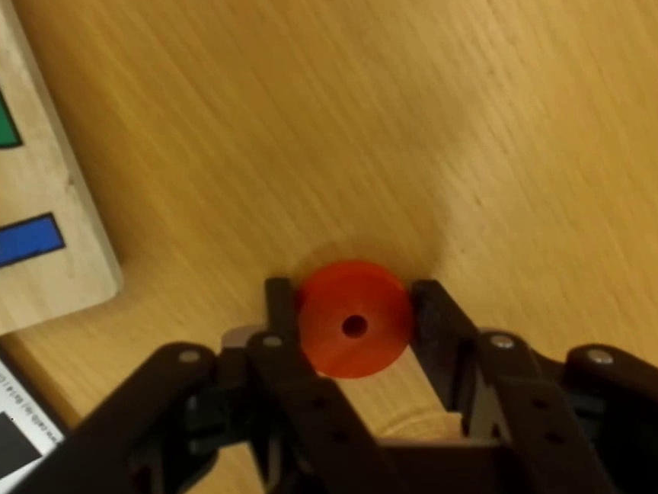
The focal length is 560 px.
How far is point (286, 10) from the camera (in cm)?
14.1
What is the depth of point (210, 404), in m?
0.115
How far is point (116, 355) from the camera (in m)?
0.173
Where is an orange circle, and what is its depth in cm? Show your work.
Position in the image: (350, 299)
Edge pixels: (349, 261), (362, 376)
Size in pixels = √((362 - 349)² + (376 - 261)²) = 116 px
Real size ≈ 3.5 cm
Distance = focal length × real size / size in pixels = 560 × 3.5 / 116 = 16.9 cm
